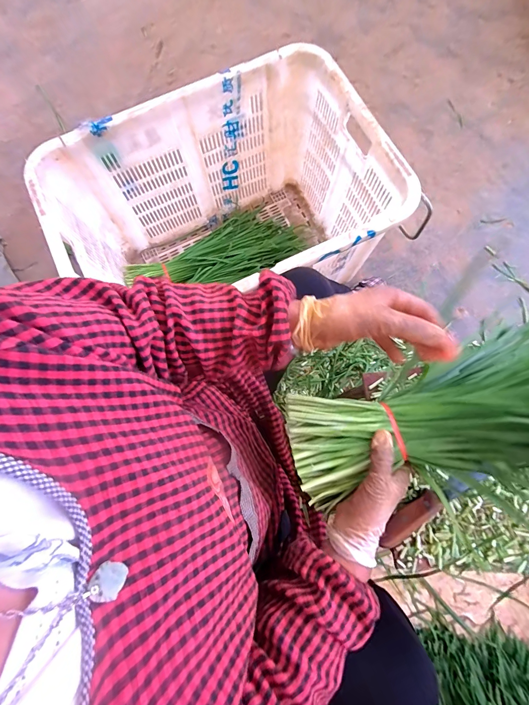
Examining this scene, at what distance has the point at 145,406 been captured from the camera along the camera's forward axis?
26.5 centimetres

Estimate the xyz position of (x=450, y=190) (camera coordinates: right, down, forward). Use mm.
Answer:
(567, -496, 956)

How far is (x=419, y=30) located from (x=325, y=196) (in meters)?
0.77

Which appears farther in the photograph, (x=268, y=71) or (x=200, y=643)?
(x=268, y=71)

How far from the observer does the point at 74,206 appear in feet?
2.42

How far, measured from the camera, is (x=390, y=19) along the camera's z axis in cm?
107.5

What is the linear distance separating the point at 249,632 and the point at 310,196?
3.229 ft

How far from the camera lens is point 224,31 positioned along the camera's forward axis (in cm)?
110.5

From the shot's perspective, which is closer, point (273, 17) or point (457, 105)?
point (457, 105)

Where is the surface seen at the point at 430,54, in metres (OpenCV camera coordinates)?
(0.555, -0.993, 1.044)

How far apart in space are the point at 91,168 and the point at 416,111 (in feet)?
3.26

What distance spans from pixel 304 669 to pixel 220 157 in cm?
96.0

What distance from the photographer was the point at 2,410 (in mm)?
181

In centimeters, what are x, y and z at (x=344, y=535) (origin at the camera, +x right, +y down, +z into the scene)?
(8.8, 20.1, 34.3)

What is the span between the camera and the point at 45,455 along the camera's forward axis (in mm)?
187

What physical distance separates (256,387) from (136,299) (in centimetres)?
25.2

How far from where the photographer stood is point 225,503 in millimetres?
297

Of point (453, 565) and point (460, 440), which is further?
point (453, 565)

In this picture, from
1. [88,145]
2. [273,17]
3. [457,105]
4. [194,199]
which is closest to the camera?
[88,145]

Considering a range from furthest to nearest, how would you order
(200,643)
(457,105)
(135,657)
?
1. (457,105)
2. (200,643)
3. (135,657)

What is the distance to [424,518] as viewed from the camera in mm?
462

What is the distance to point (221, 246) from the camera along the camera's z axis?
85.1cm

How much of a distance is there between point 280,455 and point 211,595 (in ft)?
0.98
